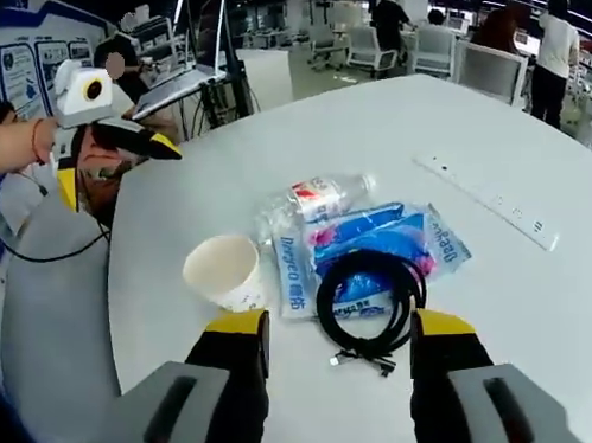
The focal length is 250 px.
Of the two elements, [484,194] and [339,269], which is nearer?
[339,269]

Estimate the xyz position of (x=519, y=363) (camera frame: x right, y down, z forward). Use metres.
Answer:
(0.218, 0.158, 0.147)

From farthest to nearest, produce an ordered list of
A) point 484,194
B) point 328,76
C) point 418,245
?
1. point 328,76
2. point 484,194
3. point 418,245

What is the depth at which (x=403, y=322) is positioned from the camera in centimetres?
20.9

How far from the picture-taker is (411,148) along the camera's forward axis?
436 mm

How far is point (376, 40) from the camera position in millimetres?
2256

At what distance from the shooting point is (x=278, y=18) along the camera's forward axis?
409.9 cm

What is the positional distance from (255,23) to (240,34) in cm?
43.0

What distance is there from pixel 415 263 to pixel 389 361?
0.11 m

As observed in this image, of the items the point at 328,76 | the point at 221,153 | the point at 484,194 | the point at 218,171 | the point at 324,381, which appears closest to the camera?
the point at 324,381

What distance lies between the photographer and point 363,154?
44.3 centimetres

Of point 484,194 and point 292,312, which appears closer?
point 292,312

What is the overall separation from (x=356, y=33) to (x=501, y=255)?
10.669 feet

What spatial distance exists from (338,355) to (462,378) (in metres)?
0.17

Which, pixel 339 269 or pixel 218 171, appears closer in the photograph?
pixel 339 269

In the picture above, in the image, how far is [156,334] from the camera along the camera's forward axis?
254 millimetres

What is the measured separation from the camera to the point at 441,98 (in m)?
0.62

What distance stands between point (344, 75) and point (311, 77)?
1.825 ft

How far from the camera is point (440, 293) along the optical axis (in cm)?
23.5

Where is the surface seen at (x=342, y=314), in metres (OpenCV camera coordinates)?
(0.044, 0.095, 0.239)

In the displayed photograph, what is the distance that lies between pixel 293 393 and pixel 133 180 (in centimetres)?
59.3

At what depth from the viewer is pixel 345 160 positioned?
43.7 centimetres

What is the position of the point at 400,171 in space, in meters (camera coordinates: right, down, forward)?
(0.176, -0.085, 0.391)
